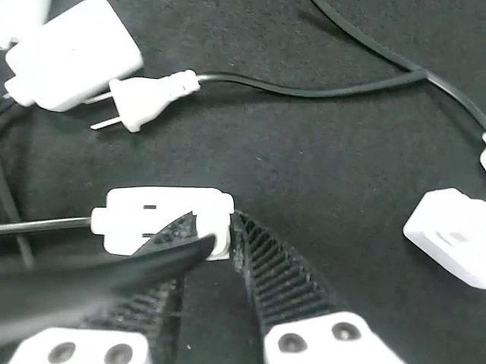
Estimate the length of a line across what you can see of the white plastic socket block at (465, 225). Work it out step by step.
Real size ≈ 3.7 cm
Opposite edges: (439, 264), (482, 201)
Apparent size = √((482 − 439)² + (264 − 201)²) = 76 px
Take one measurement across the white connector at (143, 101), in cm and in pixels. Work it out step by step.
Real size ≈ 2.0 cm
Opposite edges: (140, 77), (146, 122)
Apparent size = √((146 − 140)² + (122 − 77)²) = 45 px
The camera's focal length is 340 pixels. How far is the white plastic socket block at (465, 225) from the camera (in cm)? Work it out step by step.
Depth = focal length × real size / apparent size = 340 × 3.7 / 76 = 16.6 cm
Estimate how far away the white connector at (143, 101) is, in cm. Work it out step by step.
Depth = focal length × real size / apparent size = 340 × 2.0 / 45 = 15.1 cm
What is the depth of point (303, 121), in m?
0.178
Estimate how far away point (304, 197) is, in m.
0.173
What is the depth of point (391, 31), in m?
0.193
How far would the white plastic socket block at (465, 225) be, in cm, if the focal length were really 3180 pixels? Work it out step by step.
Depth = focal length × real size / apparent size = 3180 × 3.7 / 76 = 154.8 cm
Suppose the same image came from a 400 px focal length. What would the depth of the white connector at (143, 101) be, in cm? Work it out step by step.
Depth = focal length × real size / apparent size = 400 × 2.0 / 45 = 17.8 cm
